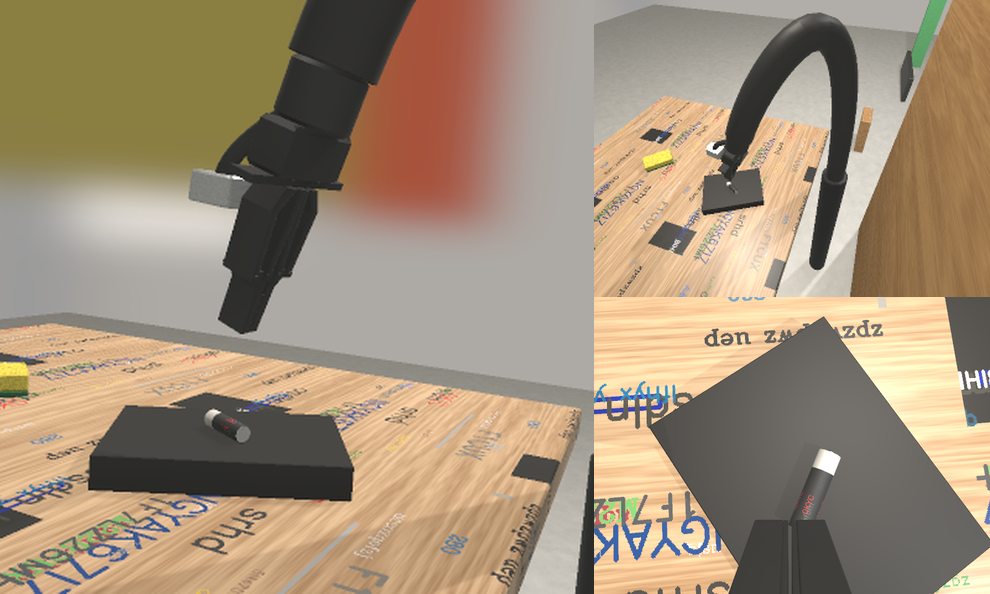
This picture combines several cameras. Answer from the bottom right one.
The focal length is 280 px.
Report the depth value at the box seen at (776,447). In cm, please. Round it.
18 cm
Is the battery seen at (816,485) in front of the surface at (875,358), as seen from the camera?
yes
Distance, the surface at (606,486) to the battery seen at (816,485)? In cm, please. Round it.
15 cm
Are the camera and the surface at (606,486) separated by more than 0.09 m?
yes
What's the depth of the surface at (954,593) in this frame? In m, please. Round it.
0.20 m
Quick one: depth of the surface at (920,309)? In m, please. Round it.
0.23 m
